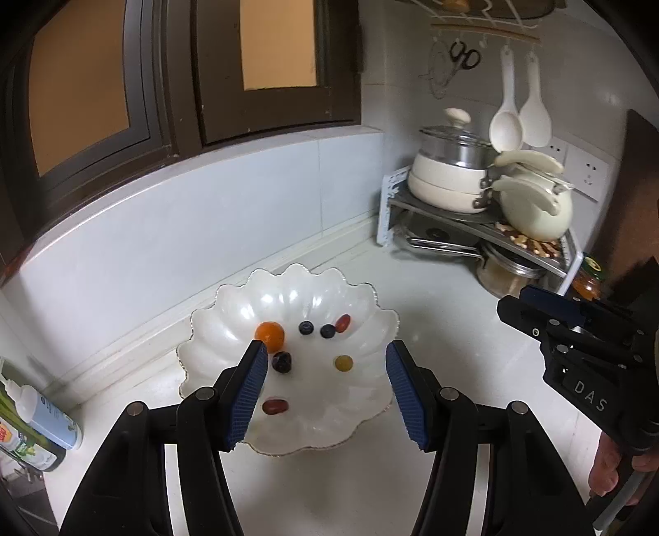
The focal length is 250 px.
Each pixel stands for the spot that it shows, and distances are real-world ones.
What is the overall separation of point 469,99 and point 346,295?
453mm

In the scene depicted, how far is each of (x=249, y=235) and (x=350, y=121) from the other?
0.341 meters

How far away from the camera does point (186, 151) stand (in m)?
0.304

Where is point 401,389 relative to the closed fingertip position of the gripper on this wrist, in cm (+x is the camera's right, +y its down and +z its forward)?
(3.0, 0.9, -4.0)

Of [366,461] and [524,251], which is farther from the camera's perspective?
[524,251]

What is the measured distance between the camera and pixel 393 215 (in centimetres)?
52.8

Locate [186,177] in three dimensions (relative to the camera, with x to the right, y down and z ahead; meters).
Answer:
(-0.180, -0.132, 0.273)

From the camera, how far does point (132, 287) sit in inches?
11.10

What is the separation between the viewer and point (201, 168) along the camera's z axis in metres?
0.281

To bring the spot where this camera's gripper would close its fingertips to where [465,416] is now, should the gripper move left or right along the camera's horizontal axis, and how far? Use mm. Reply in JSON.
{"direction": "right", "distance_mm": 43}

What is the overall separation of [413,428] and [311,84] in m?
0.548

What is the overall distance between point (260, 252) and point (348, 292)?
0.543ft

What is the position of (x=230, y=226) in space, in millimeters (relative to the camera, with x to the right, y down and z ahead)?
(-145, -80, 356)

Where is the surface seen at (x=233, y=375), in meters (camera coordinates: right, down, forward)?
(-0.036, 0.037, 0.088)

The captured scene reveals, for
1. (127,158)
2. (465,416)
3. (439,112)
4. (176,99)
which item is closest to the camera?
(465,416)

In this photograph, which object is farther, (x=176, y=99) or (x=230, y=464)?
(x=176, y=99)

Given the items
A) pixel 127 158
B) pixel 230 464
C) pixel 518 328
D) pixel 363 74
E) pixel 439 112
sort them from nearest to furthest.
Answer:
1. pixel 518 328
2. pixel 230 464
3. pixel 127 158
4. pixel 363 74
5. pixel 439 112

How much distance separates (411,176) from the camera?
449mm

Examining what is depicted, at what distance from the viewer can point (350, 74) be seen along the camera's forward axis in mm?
410

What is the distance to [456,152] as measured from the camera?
35.5cm

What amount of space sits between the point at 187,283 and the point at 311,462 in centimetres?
30.4

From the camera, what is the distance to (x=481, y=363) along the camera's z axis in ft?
1.049

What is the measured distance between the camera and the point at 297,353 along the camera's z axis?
0.348 m

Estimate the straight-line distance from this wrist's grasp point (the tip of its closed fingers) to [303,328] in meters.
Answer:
0.240

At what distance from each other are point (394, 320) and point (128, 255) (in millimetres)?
363

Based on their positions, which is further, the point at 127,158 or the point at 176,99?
the point at 127,158

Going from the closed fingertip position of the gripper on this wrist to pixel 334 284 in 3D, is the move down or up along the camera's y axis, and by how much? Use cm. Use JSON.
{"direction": "up", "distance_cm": 2.7}
